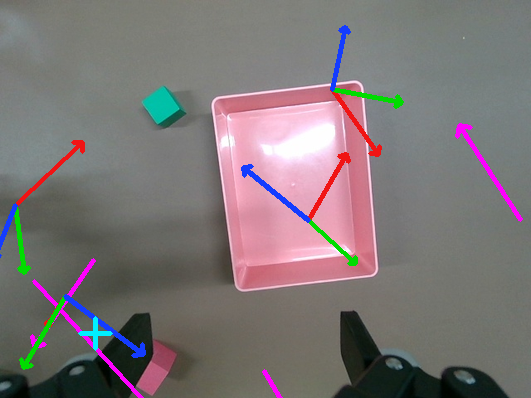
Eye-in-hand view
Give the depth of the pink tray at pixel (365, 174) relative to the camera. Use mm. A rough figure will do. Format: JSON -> {"answer_mm": 539}
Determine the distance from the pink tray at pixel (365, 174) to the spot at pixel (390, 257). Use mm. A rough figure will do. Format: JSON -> {"answer_mm": 193}
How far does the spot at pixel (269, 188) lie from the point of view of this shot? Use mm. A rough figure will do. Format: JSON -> {"answer_mm": 609}
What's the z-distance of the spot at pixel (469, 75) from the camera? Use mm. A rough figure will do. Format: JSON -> {"answer_mm": 581}
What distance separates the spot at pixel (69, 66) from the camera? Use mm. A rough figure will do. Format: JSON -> {"answer_mm": 585}
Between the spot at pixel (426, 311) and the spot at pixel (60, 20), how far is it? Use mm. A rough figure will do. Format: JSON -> {"answer_mm": 886}
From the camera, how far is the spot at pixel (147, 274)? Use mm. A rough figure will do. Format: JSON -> {"answer_mm": 632}
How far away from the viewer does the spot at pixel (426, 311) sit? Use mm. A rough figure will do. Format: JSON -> {"answer_mm": 637}
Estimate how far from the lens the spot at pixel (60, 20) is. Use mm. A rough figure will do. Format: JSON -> {"answer_mm": 575}
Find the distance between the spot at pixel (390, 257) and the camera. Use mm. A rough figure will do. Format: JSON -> {"answer_mm": 624}
